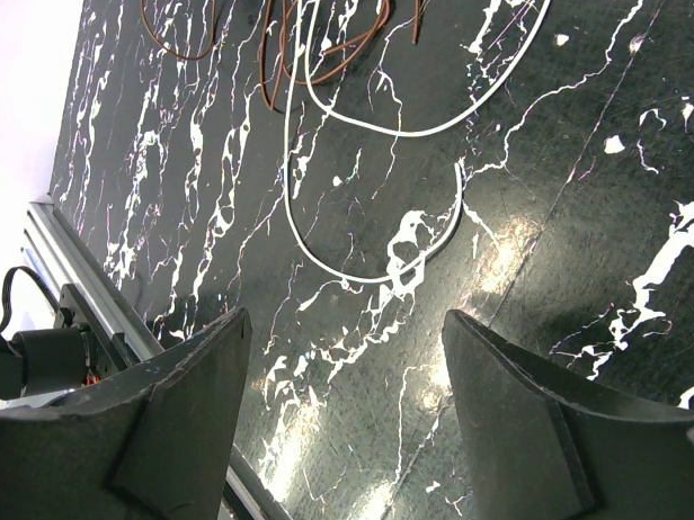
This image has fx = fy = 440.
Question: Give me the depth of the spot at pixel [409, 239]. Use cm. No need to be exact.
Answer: 22 cm

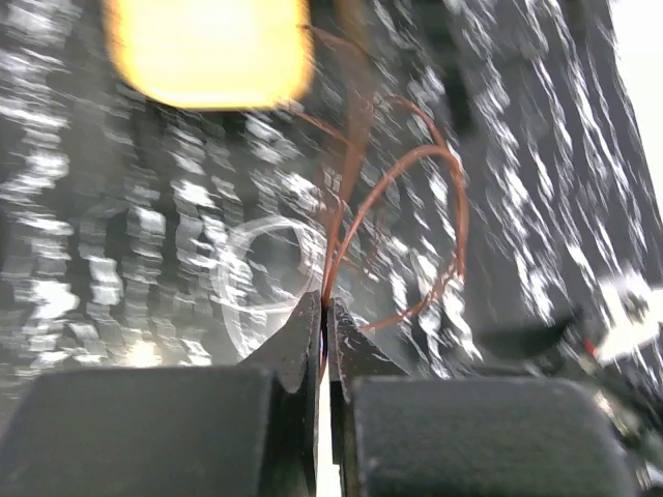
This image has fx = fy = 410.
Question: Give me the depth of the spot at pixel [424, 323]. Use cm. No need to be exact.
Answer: 53 cm

